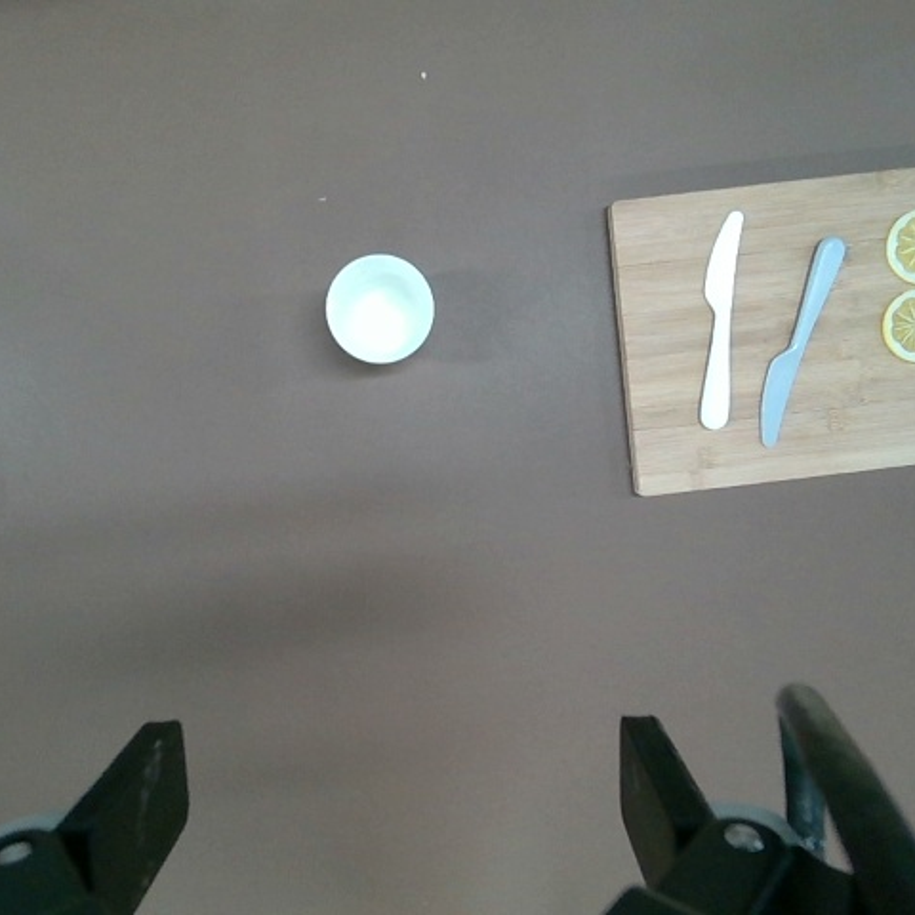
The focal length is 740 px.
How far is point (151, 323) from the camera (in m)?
0.601
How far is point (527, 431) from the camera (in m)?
0.613
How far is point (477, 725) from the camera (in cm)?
63.6
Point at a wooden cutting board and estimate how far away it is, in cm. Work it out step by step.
Location: (868, 408)
Edge pixels: (810, 179), (842, 471)
Span in pixels = √((842 − 810)² + (471 − 179)²) = 294 px
True span ≈ 23.9 cm
Depth = focal length × true span / span in pixels = 740 × 23.9 / 294 = 60.2 cm
